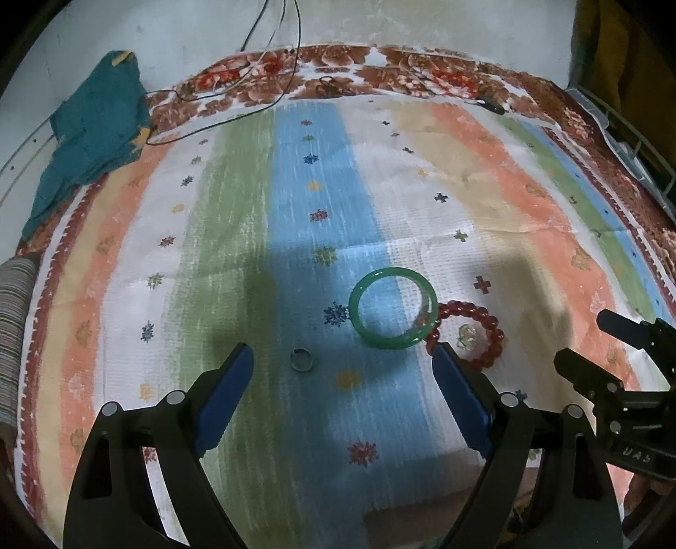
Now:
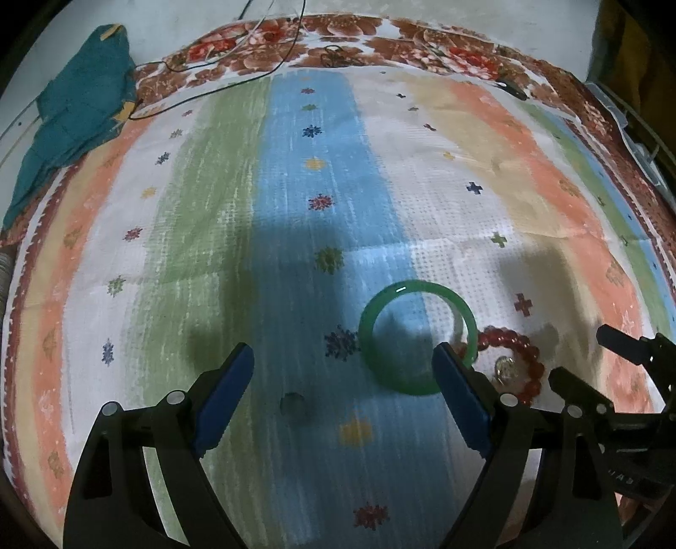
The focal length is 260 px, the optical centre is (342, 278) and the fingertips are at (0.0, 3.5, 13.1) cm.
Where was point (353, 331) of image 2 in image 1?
[345, 306]
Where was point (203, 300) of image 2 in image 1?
[230, 288]
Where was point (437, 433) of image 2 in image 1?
[413, 381]
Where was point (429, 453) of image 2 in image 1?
[407, 398]
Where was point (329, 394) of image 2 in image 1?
[327, 351]
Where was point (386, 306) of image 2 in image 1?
[368, 287]
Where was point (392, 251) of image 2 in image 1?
[373, 248]
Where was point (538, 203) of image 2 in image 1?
[501, 205]
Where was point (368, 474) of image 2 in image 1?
[358, 414]
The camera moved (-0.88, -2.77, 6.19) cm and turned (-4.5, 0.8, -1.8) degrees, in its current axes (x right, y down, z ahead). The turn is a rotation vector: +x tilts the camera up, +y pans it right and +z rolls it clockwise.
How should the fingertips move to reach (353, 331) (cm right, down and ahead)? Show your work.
Same point in image 1: (345, 306)
Lens distortion: small
With the camera's turn undone = (345, 306) rotated by (4.5, -0.8, 1.8) degrees = (341, 285)
Disparity in y = 285 - 331 = -46 px
Pixels from centre = 285 - 278 = 7 px
Depth = (focal length · move down - pixels from centre · move ahead) / disparity = (260 · (-2.77) - 7 · 6.19) / (-46) = (-720.2 - 43.33) / (-46) = -763.53 / (-46) = 16.6 cm
Right of the camera = (x - centre x) · depth / focal length = (353 - 342) · 16.6 / 260 = 0.7 cm
Down from the camera = (y - centre y) · depth / focal length = (331 - 278) · 16.6 / 260 = 3.4 cm
From the fingertips = (right, down, depth) - fingertips = (0.7, 3.4, 16.6) - (0.0, 3.5, 13.1) = (0.7, -0.1, 3.5) cm
Would closing now pinch that exact spot? no
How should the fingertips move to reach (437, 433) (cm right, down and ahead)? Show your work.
Same point in image 1: (413, 381)
Lens distortion: too large to triangulate
Estimated depth ≈ 13.2 cm
Right of the camera ≈ 5.9 cm
Down from the camera ≈ 9.5 cm
From the fingertips = (right, down, depth) - fingertips = (5.9, 9.5, 13.2) - (0.0, 3.5, 13.1) = (5.9, 6.0, 0.1) cm
Would closing now pinch that exact spot? no
